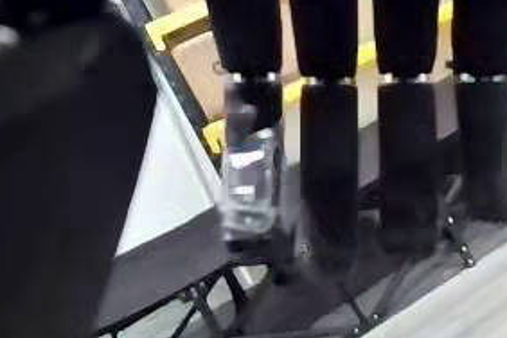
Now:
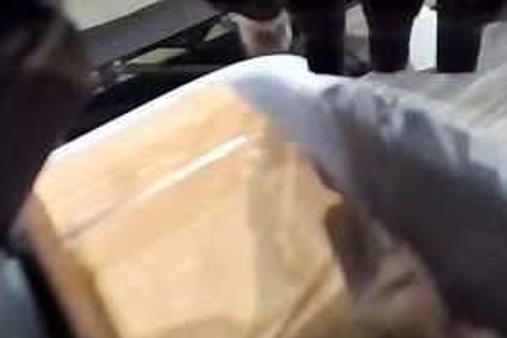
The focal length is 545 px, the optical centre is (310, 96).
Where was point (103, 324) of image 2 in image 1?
out of view
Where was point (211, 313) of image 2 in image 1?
out of view
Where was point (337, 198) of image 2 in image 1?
out of view
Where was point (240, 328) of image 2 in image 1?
out of view
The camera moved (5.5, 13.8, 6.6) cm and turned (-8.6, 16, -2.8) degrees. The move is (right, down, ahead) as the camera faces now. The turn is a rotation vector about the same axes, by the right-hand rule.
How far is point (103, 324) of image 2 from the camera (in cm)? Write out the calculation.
Same point in image 1: out of view, so can't triangulate
Estimated depth ≈ 10.1 cm
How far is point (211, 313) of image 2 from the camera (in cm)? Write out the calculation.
Same point in image 1: out of view, so can't triangulate
Estimated depth ≈ 11.2 cm
